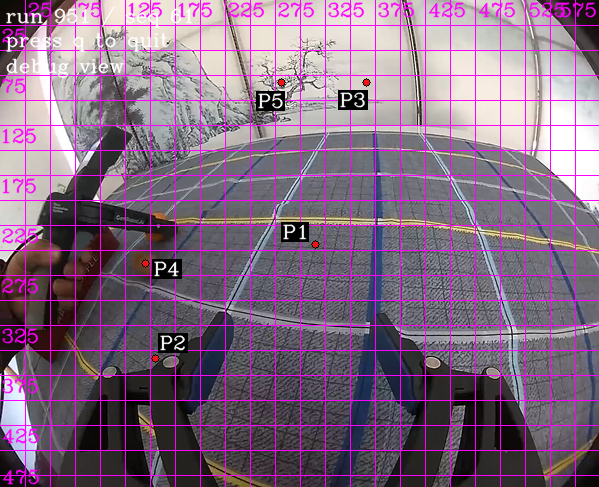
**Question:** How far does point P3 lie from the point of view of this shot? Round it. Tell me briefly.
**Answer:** About 19 inches from the camera.

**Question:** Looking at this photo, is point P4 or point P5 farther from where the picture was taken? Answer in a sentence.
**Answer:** The farther one is point P5.

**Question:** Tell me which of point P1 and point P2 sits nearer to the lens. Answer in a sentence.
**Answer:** Point P2 is the nearer one.

